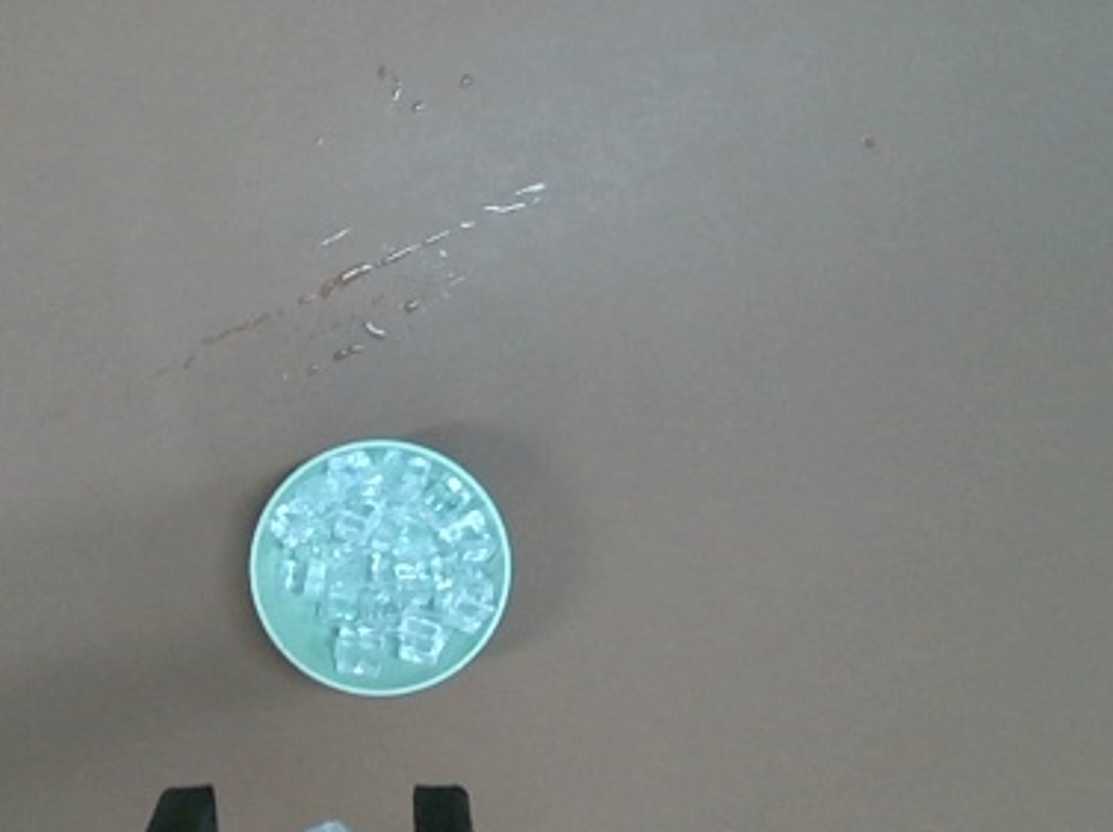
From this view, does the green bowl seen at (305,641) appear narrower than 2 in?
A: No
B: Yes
A
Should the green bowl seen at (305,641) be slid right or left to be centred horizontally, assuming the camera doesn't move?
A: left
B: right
B
